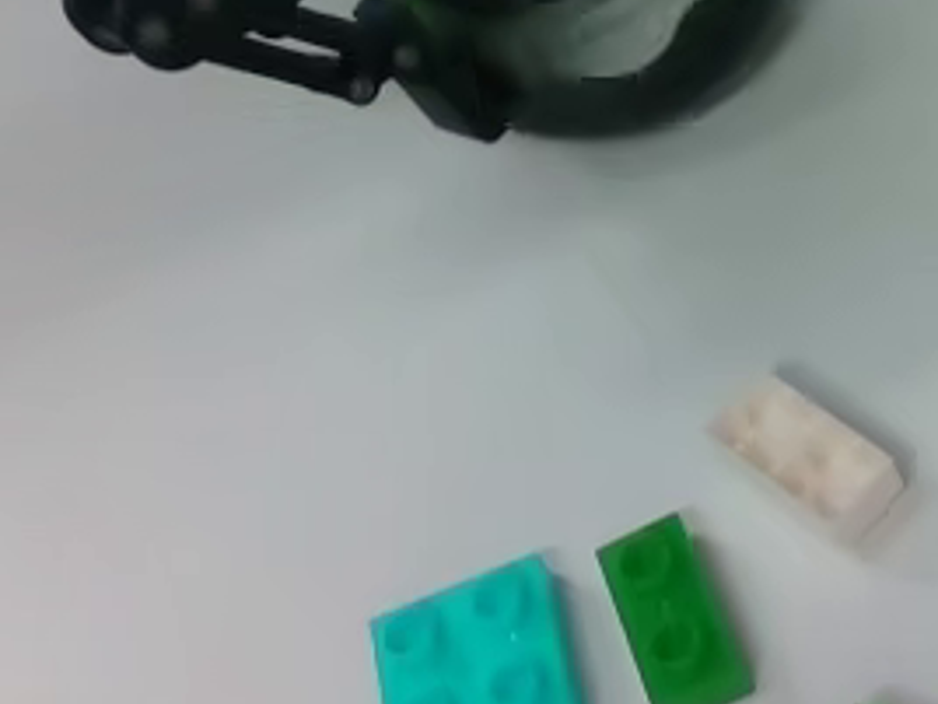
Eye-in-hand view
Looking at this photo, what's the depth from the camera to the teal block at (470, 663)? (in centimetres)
I'd say 35.0 centimetres.

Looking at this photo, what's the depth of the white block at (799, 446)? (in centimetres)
I'd say 35.8 centimetres.

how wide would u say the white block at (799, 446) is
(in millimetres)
15 millimetres or so.

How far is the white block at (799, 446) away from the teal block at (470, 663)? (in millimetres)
The distance is about 65 millimetres.

